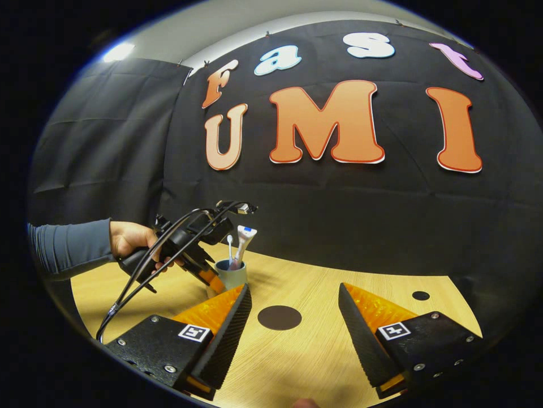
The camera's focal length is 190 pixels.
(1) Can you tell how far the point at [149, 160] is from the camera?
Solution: 80.0 centimetres
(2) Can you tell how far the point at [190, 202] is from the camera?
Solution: 85.2 centimetres
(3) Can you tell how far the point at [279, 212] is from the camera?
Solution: 60.9 centimetres
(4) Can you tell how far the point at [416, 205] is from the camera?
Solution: 36.3 centimetres
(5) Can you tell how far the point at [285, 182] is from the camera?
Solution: 57.1 centimetres
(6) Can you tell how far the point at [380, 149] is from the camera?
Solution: 38.4 centimetres
